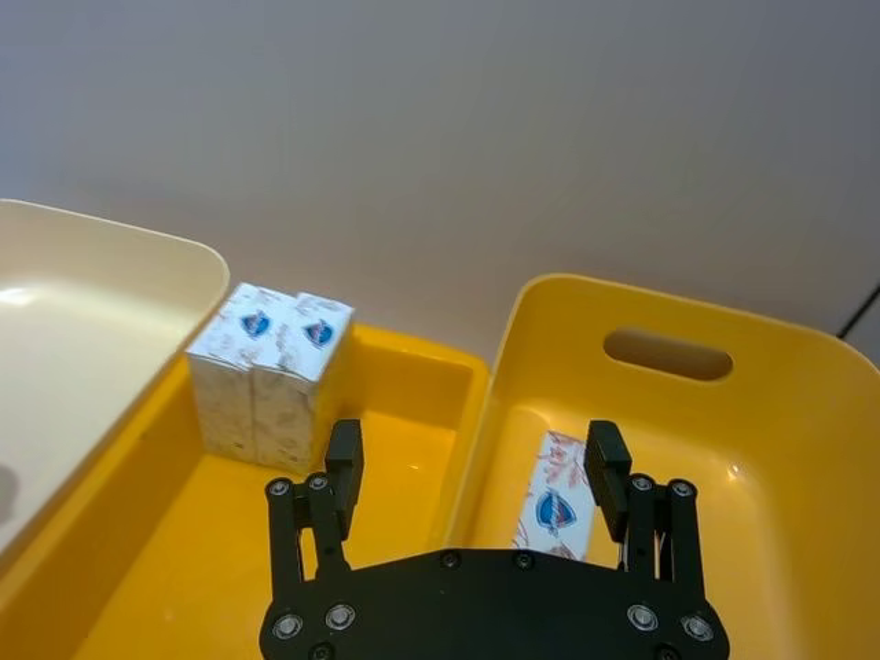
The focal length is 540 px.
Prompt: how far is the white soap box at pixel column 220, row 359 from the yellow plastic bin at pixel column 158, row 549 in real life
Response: 121 mm

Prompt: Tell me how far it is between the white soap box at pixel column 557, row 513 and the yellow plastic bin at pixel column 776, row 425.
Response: 175 mm

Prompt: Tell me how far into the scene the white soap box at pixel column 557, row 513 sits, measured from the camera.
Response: 272 mm

